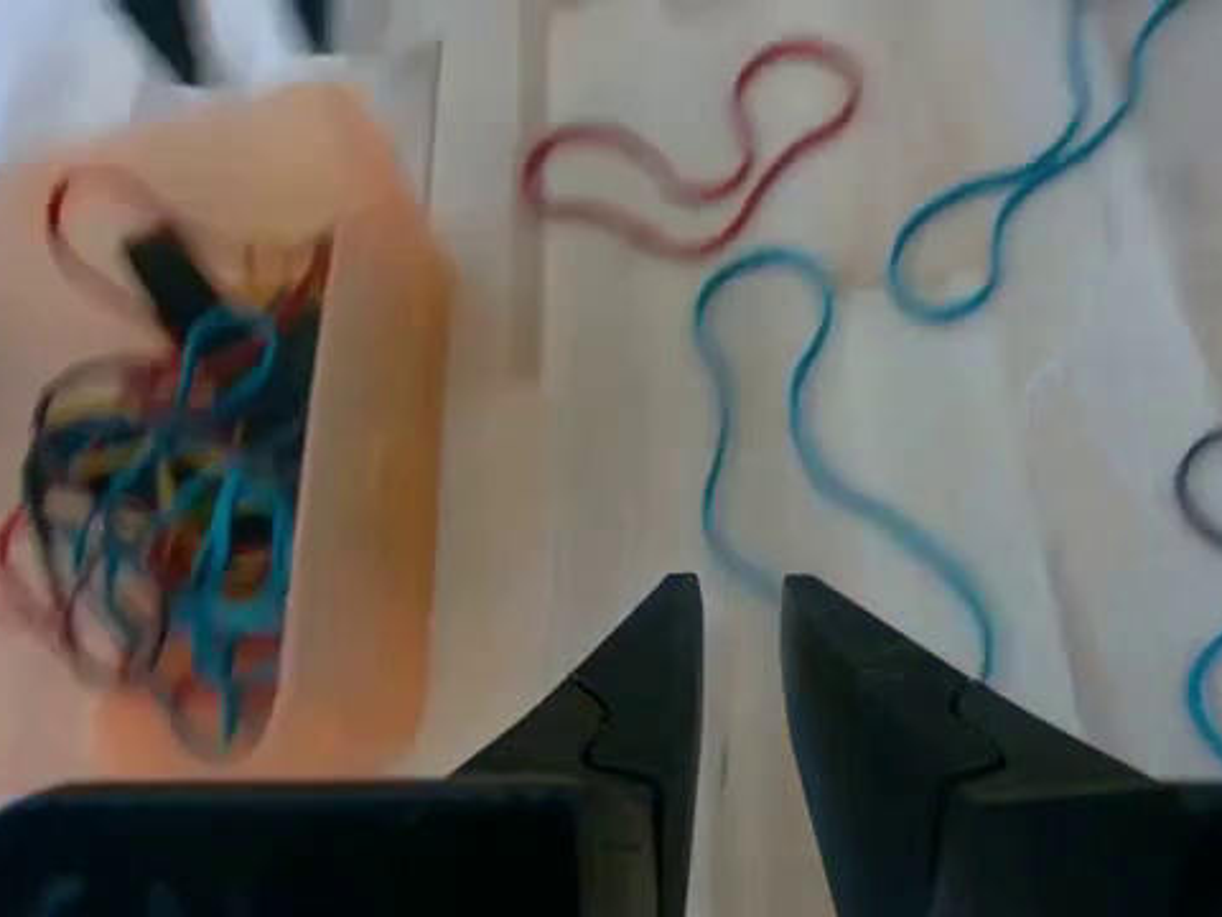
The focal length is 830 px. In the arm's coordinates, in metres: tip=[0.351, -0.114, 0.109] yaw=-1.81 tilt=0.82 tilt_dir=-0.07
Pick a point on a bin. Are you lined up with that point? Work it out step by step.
Bin: pixel (365, 383)
Where the gripper would land if it went straight down: (788, 725)
Error right in the picture ~ -0.097 m
Error up in the picture ~ 0.079 m
Picture right, in the arm's axes = (cos(yaw), sin(yaw)) = (cos(-1.81), sin(-1.81)) = (-0.237, -0.972)
Picture up, in the arm's axes = (-sin(yaw), cos(yaw)) = (0.972, -0.237)
Move = error right * picture right + error up * picture up = -0.097 * (-0.237, -0.972) + 0.079 * (0.972, -0.237) = (0.100, 0.076) m
Target = tip + move = (0.351, -0.114) + (0.100, 0.076) = (0.451, -0.038) m
Length of the move = sqrt(0.100**2 + 0.076**2) = 0.126 m
Lined up (within 0.02 m)? 0.126 >= 0.02, so no
